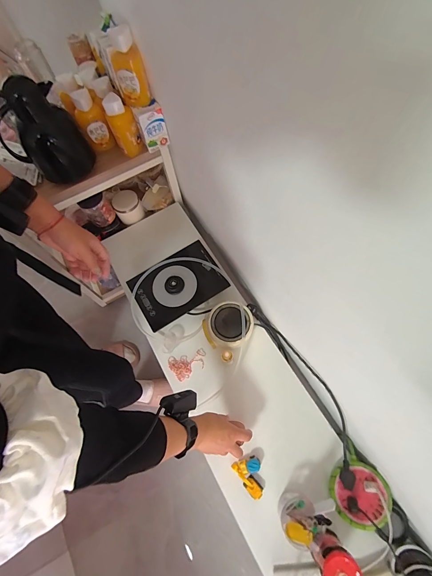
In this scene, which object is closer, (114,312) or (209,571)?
(209,571)

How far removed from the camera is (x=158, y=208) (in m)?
1.01

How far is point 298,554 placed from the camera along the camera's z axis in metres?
0.62

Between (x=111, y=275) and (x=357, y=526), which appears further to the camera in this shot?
(x=111, y=275)

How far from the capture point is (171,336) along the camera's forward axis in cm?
82.9

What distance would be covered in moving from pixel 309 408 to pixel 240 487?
243 mm

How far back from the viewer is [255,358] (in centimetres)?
78.2

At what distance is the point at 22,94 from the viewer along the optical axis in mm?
639

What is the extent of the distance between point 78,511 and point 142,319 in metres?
0.77

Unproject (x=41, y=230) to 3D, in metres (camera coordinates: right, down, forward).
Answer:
(-0.292, -0.097, 0.482)

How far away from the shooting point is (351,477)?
2.015 feet

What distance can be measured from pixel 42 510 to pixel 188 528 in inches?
41.27

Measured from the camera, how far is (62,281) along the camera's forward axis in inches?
25.46

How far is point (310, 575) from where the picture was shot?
589 mm

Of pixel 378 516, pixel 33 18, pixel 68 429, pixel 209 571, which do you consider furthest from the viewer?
pixel 33 18

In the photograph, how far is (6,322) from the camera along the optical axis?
0.47 meters

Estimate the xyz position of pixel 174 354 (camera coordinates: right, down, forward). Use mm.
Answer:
(-115, 185, 806)

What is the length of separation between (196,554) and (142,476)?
0.31 m

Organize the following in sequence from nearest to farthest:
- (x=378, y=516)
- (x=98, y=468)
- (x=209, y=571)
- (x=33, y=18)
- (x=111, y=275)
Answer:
(x=98, y=468) → (x=378, y=516) → (x=209, y=571) → (x=111, y=275) → (x=33, y=18)

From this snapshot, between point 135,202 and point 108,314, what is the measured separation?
580 millimetres

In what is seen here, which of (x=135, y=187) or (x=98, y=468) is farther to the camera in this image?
(x=135, y=187)

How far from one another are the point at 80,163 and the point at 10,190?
1.228 ft

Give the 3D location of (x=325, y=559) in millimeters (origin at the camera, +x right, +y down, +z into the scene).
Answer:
(193, 478, 506)
